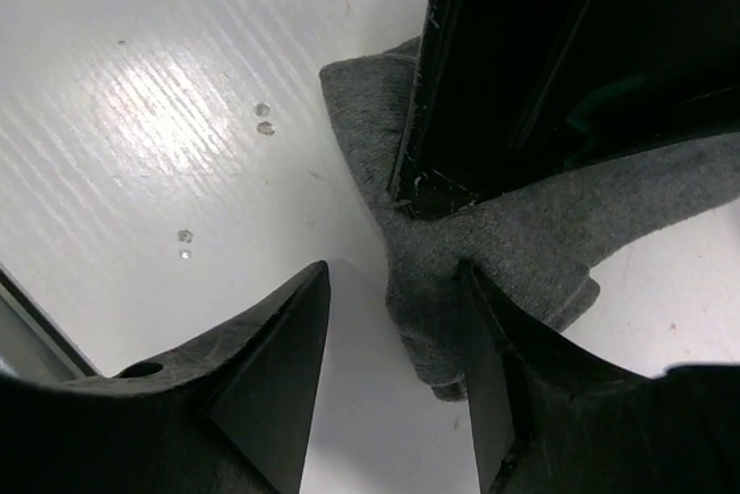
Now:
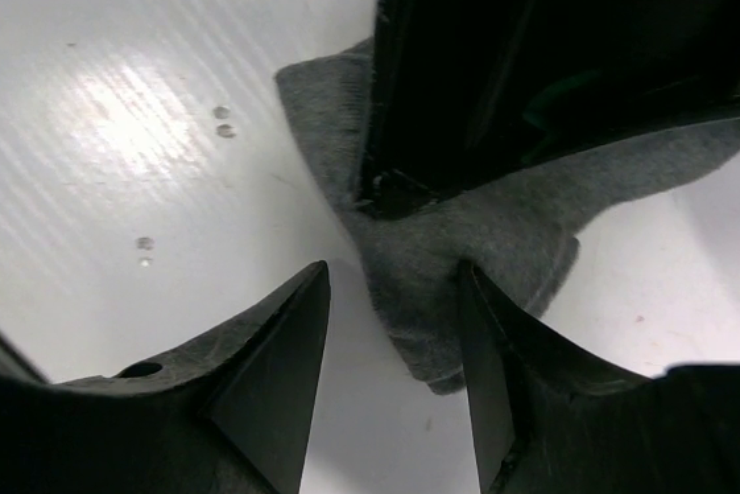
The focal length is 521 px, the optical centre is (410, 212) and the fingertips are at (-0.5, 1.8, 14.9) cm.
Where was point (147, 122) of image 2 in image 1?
[190, 118]
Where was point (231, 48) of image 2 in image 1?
[273, 46]
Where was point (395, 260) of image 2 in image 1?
[418, 260]
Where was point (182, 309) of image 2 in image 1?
[219, 302]
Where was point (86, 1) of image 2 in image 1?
[136, 0]
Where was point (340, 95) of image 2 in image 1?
[383, 95]
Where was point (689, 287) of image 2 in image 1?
[727, 295]
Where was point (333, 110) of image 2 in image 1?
[375, 109]
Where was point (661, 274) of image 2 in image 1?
[698, 282]
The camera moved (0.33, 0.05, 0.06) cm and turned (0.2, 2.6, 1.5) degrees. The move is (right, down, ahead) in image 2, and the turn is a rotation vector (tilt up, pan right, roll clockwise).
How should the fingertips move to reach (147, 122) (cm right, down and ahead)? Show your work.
In image 1: (190, 118)
Lens distortion: small, but the parallax is too slight for a reliable depth
Estimated depth: about 14.0 cm
Right of the camera: about -7.2 cm
Down from the camera: about -2.5 cm
Offset = (right, down, depth) - fingertips = (-7.2, -2.5, 14.0) - (-0.5, 1.8, 14.9) = (-6.7, -4.3, -0.9) cm
Between the fingers? no
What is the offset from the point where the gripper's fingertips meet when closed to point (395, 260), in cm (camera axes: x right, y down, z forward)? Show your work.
In image 1: (418, 260)
Lens distortion: small
With the camera's turn undone = (418, 260) rotated by (-0.2, -2.6, -1.5) degrees = (396, 262)
Parallax in y = 262 - 260 = 2 px, too small to triangulate
Estimated depth: about 15.3 cm
Right of the camera = (x - centre x) * depth / focal length = (395 - 410) * 15.3 / 521 = -0.4 cm
Down from the camera = (y - centre y) * depth / focal length = (260 - 212) * 15.3 / 521 = 1.4 cm
Offset = (right, down, depth) - fingertips = (-0.4, 1.4, 15.3) - (-0.5, 1.8, 14.9) = (0.1, -0.4, 0.4) cm
Between the fingers? maybe
